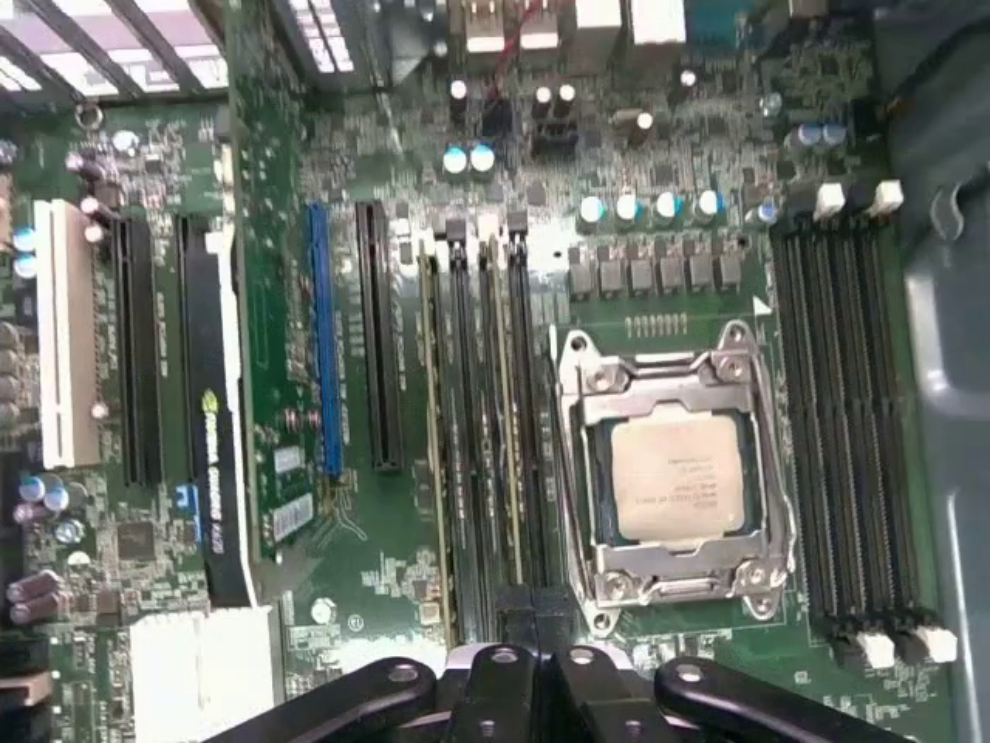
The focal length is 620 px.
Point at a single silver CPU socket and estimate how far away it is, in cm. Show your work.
Location: (672, 482)
Edge pixels: (677, 406), (677, 542)
Apparent size = 542 - 406 = 136 px
Real size: about 4.5 cm
Depth = focal length * real size / apparent size = 620 * 4.5 / 136 = 20.5 cm
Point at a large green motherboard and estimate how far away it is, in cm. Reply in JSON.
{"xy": [385, 573], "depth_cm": 20.7}
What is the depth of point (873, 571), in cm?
20.7
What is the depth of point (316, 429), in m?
0.19
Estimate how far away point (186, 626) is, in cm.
19.5
